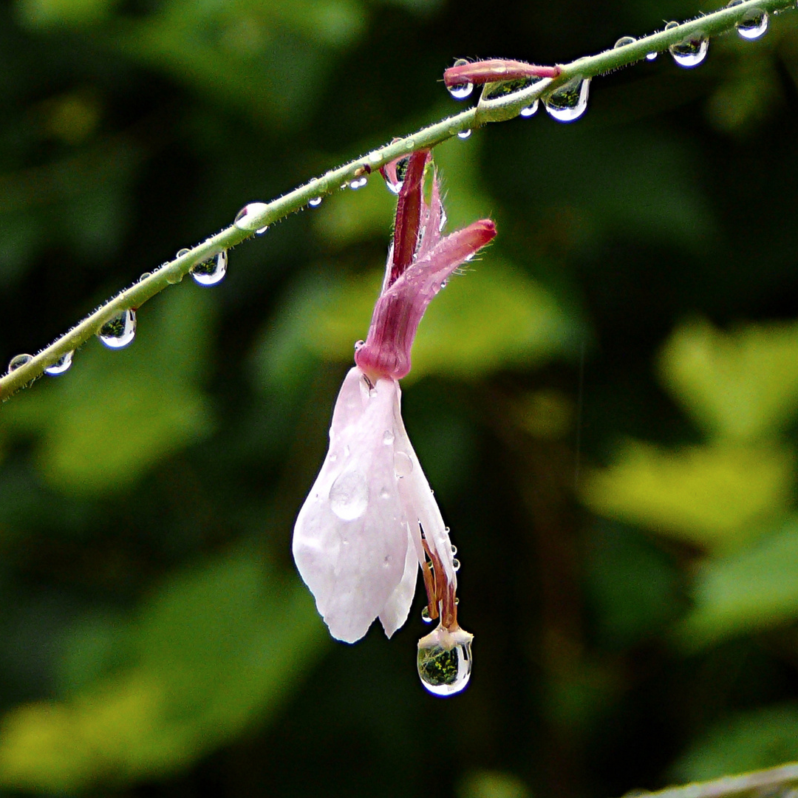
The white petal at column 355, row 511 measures 0.6 centimetres across.
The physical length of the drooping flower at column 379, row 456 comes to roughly 3.2 centimetres.
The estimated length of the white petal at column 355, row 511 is 1.6 centimetres.
